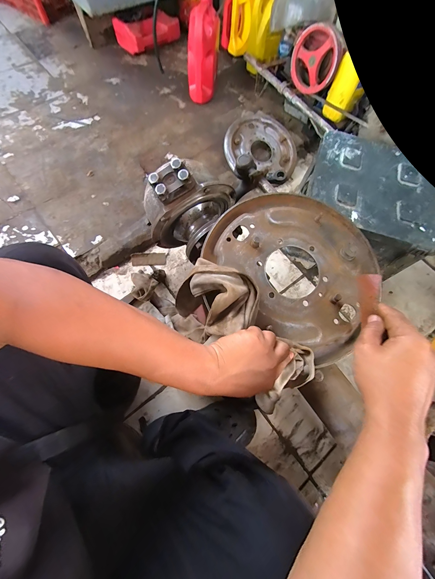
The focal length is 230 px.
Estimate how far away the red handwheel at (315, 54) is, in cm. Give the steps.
Edges: (326, 23), (303, 94)
Real size ≈ 27.1 cm
Size in pixels = sqrt((326 - 303)^2 + (94 - 23)^2) = 75 px
Depth = focal length * real size / size in pixels = 230 * 27.1 / 75 = 83.1 cm
